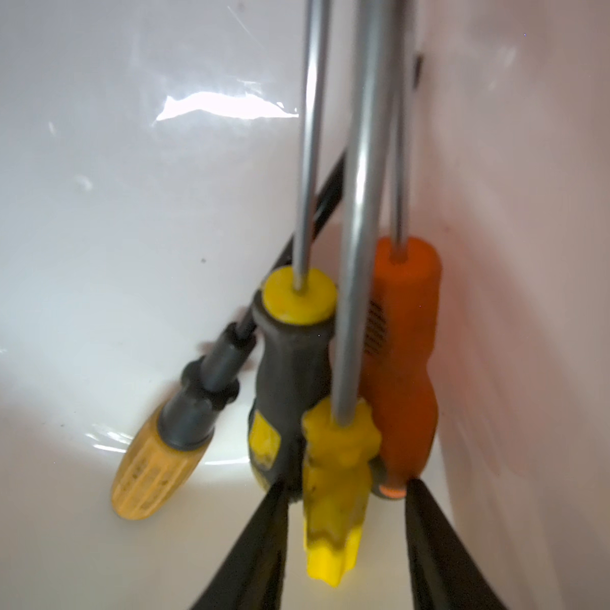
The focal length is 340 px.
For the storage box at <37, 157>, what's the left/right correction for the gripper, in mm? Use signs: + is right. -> -87
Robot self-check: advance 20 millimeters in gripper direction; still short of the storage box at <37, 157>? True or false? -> True
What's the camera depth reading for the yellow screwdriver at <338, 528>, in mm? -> 87
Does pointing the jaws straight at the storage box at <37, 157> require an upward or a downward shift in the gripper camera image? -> up
